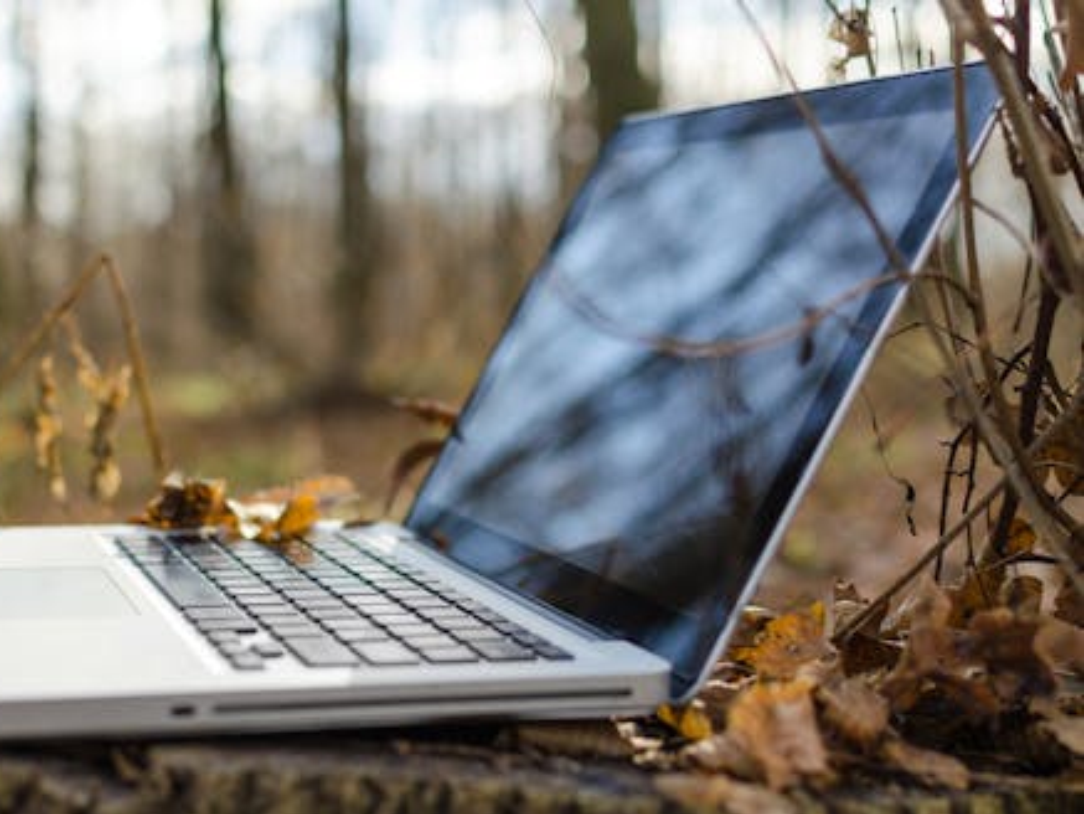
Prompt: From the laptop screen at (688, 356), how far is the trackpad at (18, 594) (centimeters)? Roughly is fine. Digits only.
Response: 23

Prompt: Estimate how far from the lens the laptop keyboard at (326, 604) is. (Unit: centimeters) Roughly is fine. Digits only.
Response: 73

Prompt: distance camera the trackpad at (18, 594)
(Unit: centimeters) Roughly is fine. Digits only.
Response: 74

